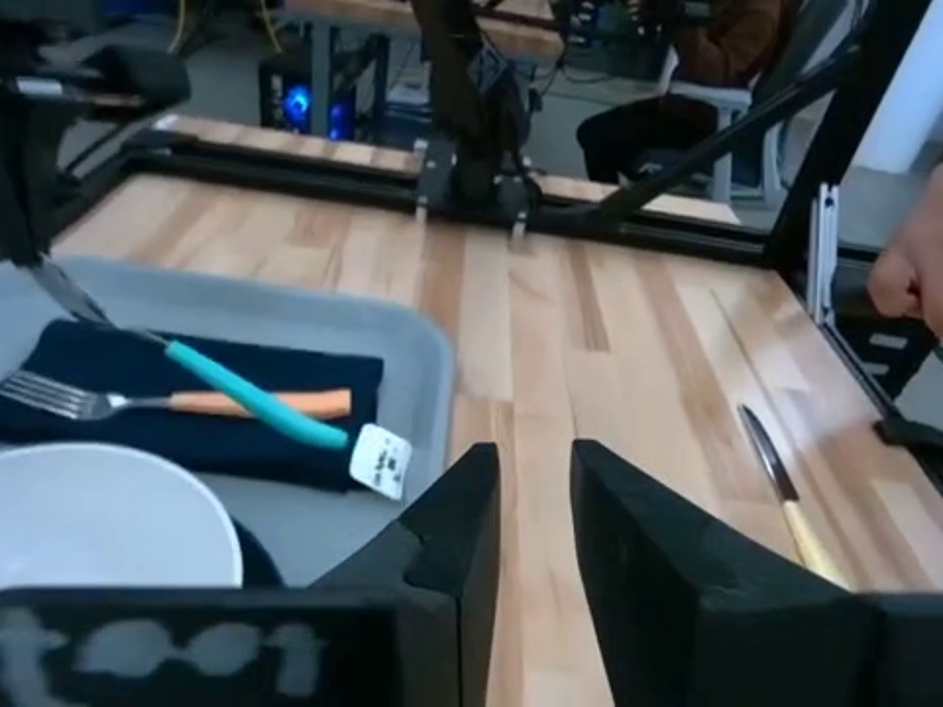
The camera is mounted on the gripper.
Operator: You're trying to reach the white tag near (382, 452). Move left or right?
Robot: The side of the gripper that the white tag near (382, 452) is on is the left.
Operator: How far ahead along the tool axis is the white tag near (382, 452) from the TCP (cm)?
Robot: Along the tool axis, the white tag near (382, 452) sits beyond the tool tip by 25.3 centimetres.
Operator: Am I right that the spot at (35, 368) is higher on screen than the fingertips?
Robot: Yes.
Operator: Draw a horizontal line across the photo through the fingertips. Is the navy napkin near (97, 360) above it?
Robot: Yes.
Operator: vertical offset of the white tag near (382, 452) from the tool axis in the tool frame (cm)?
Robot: For the arm to point straight at the white tag near (382, 452), its up/down shift in the tool frame is 13.3 centimetres down.
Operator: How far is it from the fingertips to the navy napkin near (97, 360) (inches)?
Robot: The gap from the gripper tips to the navy napkin near (97, 360) is around 16.1 inches.
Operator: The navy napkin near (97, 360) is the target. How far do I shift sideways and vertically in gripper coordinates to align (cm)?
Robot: In the gripper frame, pointing the fingers straight at the navy napkin near (97, 360) calls for a shift of 26.8 centimetres to the left and 8.9 centimetres down.
